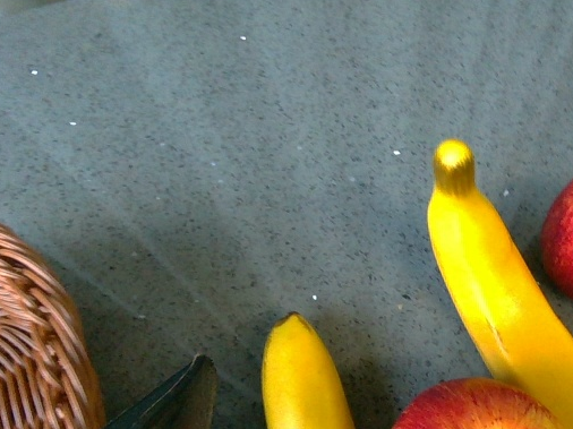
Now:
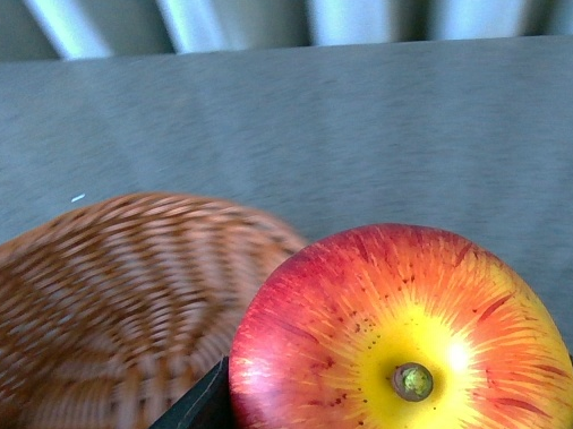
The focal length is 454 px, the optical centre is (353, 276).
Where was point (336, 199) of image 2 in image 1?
[118, 158]
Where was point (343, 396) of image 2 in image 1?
moved
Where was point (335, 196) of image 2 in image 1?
[117, 154]
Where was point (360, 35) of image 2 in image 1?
out of view
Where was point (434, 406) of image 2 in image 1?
moved
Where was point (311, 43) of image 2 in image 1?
out of view
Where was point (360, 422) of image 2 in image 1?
moved
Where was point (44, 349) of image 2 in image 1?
out of view
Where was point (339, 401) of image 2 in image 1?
moved
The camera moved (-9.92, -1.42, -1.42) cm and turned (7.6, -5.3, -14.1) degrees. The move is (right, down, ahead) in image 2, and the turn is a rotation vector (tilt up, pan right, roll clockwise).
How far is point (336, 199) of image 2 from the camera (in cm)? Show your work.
Match in image 1: (118, 158)
Lens distortion: small
Corrected for the turn = (118, 158) rotated by (-7.6, 5.3, 14.1) degrees = (201, 179)
Disparity in x = 201 - 336 = -135 px
Pixels from centre = 201 - 353 = -152 px
Depth = (focal length × move right - pixels from centre × move ahead) / disparity = (454 × (-9.92) - (-152) × (-1.42)) / (-135) = (-4503.68 - 215.84) / (-135) = -4719.52 / (-135) = 35.0 cm
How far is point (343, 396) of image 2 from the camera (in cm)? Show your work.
Match in image 1: it moved, so can't triangulate
Estimated depth ≈ 7.9 cm
